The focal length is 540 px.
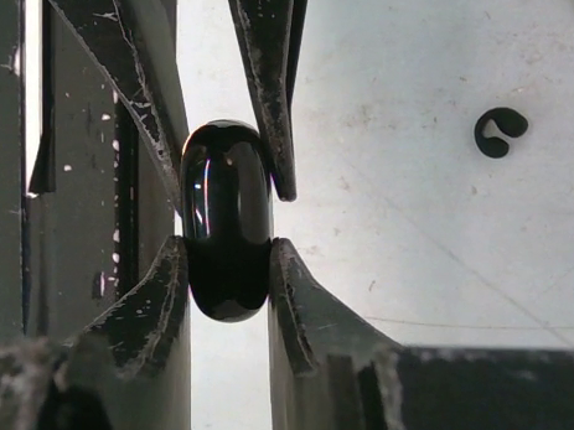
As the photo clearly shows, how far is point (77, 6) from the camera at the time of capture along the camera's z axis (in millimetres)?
113

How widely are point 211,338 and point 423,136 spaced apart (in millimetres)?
167

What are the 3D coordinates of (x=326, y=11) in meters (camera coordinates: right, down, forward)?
(0.022, -0.113, 0.293)

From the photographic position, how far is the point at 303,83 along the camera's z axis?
0.298 metres

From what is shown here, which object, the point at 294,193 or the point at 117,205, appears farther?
the point at 117,205

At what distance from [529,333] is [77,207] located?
0.266 m

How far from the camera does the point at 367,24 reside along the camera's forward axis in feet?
0.961

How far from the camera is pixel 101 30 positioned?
0.118 metres

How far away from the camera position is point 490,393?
0.034 metres

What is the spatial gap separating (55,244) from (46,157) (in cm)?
5.3

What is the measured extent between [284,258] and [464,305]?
210 mm

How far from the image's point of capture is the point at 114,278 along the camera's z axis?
0.315 meters

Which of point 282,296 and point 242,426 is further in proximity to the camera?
point 242,426

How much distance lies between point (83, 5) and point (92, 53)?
12mm

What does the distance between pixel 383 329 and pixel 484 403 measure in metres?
0.285

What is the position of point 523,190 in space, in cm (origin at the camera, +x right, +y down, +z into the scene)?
(12.6, -1.4, 29.8)

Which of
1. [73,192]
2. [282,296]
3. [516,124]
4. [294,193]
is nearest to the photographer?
[282,296]

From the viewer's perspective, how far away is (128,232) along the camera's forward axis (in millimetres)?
313

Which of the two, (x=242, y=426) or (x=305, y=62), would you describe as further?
(x=242, y=426)

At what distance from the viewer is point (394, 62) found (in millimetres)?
295

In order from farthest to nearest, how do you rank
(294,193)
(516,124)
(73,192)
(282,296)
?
(73,192), (516,124), (294,193), (282,296)

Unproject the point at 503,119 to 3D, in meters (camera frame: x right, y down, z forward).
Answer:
(0.112, -0.050, 0.286)

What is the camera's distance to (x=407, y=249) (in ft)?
1.001
